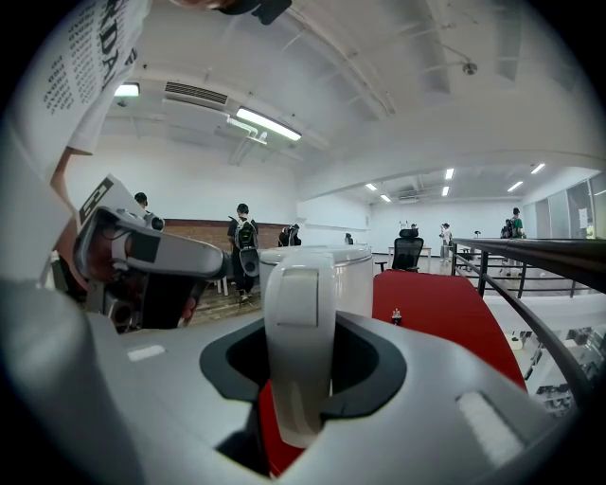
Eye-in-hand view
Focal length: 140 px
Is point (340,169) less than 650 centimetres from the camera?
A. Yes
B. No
A.
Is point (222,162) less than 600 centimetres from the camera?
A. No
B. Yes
B.
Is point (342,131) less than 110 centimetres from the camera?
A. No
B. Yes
A.
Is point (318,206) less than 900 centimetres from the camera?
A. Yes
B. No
A.
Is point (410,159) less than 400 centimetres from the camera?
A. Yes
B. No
A.
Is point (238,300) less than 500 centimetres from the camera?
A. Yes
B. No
A.
